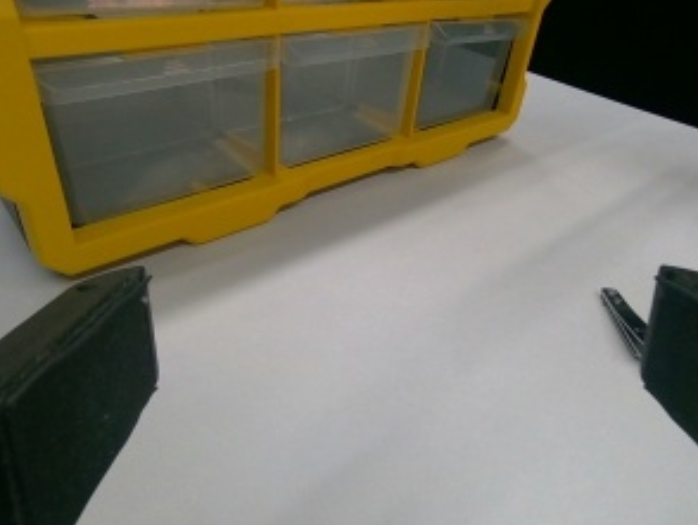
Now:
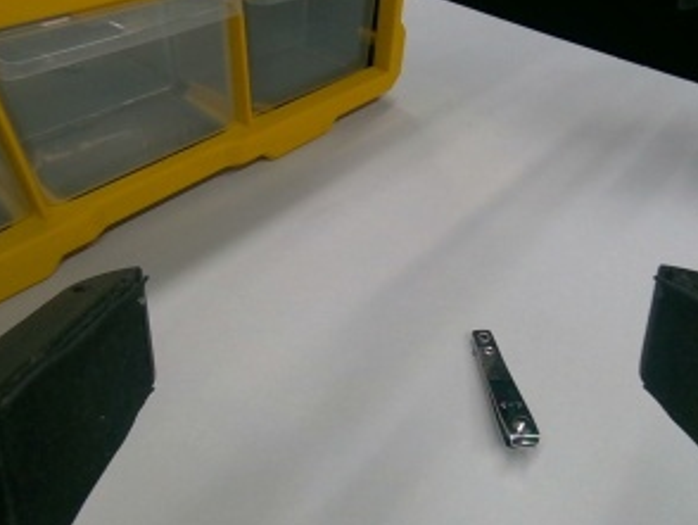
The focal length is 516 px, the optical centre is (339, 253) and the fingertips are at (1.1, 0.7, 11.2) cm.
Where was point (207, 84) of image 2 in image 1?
[376, 105]
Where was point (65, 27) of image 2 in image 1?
[326, 38]
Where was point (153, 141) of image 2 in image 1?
[335, 140]
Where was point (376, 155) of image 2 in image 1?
[501, 174]
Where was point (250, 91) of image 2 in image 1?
[416, 111]
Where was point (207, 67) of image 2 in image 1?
[383, 91]
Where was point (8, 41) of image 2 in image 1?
[297, 42]
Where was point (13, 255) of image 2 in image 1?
[251, 197]
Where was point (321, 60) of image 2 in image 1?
[453, 103]
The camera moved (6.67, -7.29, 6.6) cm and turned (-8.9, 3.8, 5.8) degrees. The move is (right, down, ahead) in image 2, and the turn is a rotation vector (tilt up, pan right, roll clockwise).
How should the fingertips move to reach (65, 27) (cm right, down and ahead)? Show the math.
Match in image 1: (326, 38)
Lens distortion: small
Corrected for the turn = (326, 38) rotated by (8.9, -3.8, -5.8) degrees = (261, -60)
Shift in x = 261 - 65 = 196 px
Pixels from centre = 261 - 339 = -78 px
Depth = (focal length · move right - pixels from centre · move ahead) / shift = (516 · 6.67 - (-78) · 6.6) / 196 = (3441.72 - (-514.8)) / 196 = 3956.52 / 196 = 20.2 cm
Right of the camera ≈ -10.9 cm
Down from the camera ≈ -9.0 cm
From the fingertips = (right, down, depth) - fingertips = (-10.9, -9.0, 20.2) - (1.1, 0.7, 11.2) = (-12.0, -9.7, 9.0) cm
Between the fingers? no
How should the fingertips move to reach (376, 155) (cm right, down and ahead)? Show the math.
Match in image 1: (501, 174)
Lens distortion: small
Corrected for the turn = (501, 174) rotated by (8.9, -3.8, -5.8) degrees = (457, 77)
Shift in x = 457 - 376 = 81 px
Pixels from centre = 457 - 339 = 118 px
Depth = (focal length · move right - pixels from centre · move ahead) / shift = (516 · 6.67 - 118 · 6.6) / 81 = (3441.72 - 778.8) / 81 = 2662.92 / 81 = 32.9 cm
Right of the camera = (x - centre x) · depth / focal length = (376 - 339) · 32.9 / 516 = 2.4 cm
Down from the camera = (y - centre y) · depth / focal length = (155 - 253) · 32.9 / 516 = -6.2 cm
From the fingertips = (right, down, depth) - fingertips = (2.4, -6.2, 32.9) - (1.1, 0.7, 11.2) = (1.3, -6.9, 21.7) cm
Between the fingers? no
